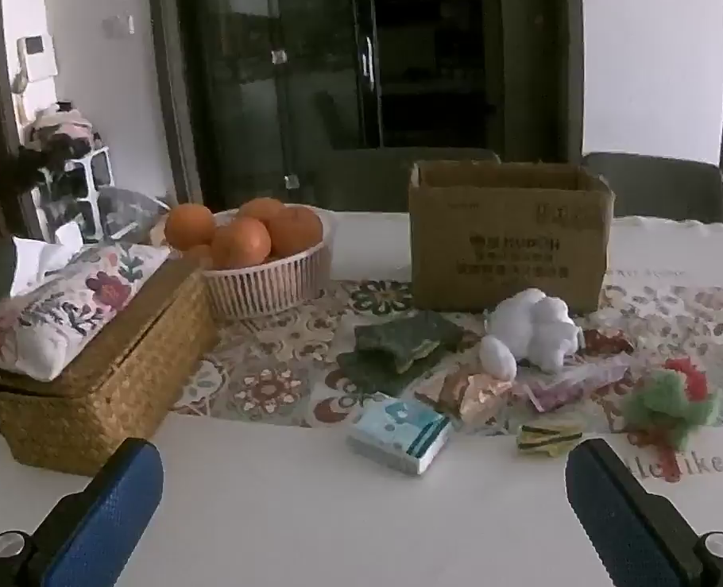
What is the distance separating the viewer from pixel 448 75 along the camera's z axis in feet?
5.541

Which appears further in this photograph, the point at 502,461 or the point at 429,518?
the point at 502,461

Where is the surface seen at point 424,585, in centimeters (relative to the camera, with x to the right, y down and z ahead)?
(4.1, 18.9, 27.4)

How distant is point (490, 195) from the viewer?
0.504m

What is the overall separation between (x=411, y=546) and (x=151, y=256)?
0.372 meters

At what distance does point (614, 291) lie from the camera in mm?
595

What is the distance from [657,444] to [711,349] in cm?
19.7

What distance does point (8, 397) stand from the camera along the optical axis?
333 mm

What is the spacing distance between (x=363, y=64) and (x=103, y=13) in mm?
1106

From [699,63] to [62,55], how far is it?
8.354ft

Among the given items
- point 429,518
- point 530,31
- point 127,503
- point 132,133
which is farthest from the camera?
point 132,133

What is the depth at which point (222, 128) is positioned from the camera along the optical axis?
1844mm

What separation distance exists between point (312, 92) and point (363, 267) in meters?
1.255

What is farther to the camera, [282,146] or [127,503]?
[282,146]

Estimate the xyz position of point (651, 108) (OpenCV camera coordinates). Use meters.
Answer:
(1.033, -0.666, 1.431)

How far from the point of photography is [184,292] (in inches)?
19.35

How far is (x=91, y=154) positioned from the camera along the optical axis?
167.8 centimetres

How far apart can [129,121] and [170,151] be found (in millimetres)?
236

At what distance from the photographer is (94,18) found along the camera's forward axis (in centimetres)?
156.6

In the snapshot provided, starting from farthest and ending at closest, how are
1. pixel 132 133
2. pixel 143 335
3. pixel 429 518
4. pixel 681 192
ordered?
pixel 132 133 → pixel 681 192 → pixel 143 335 → pixel 429 518

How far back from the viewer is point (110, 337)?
15.72 inches

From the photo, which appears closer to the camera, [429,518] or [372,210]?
[429,518]

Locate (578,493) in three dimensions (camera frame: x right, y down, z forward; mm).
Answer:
(50, 46, 98)
